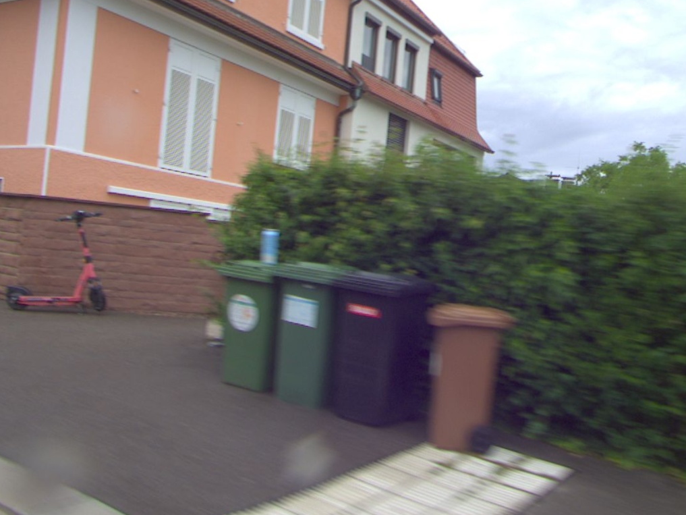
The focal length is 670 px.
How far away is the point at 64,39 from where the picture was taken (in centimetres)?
1274

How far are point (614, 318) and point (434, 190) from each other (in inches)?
70.4

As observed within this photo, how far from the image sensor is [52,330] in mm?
7556

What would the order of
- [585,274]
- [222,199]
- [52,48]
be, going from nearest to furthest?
1. [585,274]
2. [52,48]
3. [222,199]

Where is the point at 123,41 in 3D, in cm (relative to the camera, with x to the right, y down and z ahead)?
(-418, -404, 1369)

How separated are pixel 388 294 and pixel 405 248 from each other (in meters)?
0.92

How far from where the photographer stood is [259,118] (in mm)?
16772

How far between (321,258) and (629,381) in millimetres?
2776

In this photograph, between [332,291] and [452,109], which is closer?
[332,291]

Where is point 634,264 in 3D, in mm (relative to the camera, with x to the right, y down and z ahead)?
(2050, 44, 4450)

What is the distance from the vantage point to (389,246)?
5585mm

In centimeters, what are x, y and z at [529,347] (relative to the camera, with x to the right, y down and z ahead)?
(139, 65, 483)

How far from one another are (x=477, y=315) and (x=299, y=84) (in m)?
14.4

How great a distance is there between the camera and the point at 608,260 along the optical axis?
4.52 m

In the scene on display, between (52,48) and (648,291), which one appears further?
(52,48)

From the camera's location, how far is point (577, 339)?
4691 millimetres

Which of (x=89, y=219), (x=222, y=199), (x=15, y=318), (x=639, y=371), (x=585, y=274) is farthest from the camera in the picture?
(x=222, y=199)

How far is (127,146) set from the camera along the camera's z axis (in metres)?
13.9

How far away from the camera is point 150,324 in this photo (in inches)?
333

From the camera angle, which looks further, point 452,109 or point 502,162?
point 452,109

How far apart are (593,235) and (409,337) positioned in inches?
59.2

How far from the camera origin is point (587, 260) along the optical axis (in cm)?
462

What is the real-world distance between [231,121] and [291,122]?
6.77ft
